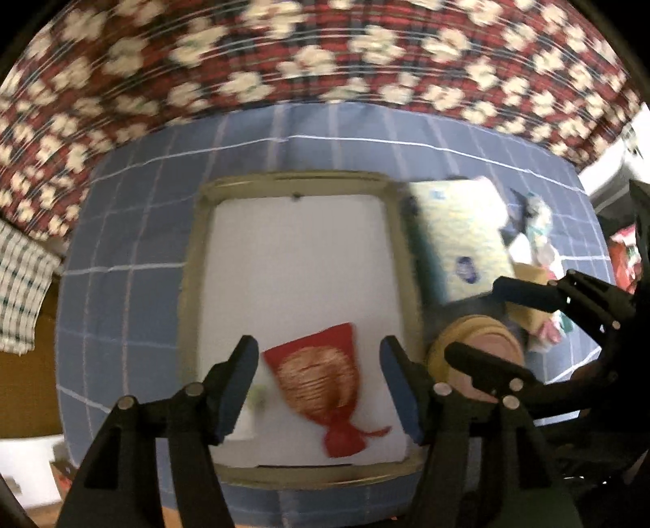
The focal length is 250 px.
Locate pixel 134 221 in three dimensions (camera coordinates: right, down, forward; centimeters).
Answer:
(-25.4, -7.7, 26.9)

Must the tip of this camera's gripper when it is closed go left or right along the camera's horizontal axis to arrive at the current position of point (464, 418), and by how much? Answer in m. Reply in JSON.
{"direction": "right", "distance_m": 0.045}

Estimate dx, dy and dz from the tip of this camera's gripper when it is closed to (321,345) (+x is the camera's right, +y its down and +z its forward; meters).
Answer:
(0.003, 0.020, 0.062)

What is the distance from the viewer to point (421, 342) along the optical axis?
18.8cm

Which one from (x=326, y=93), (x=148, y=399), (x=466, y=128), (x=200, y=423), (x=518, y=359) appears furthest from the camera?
(x=466, y=128)

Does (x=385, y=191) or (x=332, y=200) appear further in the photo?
(x=332, y=200)

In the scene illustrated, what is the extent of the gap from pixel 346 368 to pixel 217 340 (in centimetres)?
12.5

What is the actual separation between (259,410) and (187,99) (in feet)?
1.447

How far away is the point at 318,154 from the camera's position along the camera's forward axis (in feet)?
0.992

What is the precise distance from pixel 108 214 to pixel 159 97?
203 millimetres

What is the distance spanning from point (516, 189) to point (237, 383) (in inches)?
18.84

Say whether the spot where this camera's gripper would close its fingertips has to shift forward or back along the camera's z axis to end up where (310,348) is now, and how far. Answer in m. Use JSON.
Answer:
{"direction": "forward", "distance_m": 0.062}

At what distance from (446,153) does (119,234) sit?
504 millimetres

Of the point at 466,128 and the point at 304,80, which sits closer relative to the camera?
the point at 304,80

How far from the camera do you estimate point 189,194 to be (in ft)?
0.922

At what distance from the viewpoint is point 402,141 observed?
0.318 meters

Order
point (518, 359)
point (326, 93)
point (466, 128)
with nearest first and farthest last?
1. point (518, 359)
2. point (326, 93)
3. point (466, 128)

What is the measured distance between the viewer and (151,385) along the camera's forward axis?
0.682 feet

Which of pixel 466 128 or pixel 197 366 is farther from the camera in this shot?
pixel 466 128

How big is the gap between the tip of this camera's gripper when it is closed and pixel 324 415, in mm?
89

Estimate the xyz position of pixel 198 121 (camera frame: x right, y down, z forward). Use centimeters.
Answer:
(-20.7, -27.0, 33.0)

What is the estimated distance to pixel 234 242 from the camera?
252 millimetres

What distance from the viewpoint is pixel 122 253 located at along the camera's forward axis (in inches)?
10.00

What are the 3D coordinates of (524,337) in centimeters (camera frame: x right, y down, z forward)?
(26.7, 7.8, 23.1)

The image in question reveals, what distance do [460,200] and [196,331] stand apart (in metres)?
0.302

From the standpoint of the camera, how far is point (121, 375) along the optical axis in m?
0.207

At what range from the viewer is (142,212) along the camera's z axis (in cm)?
27.4
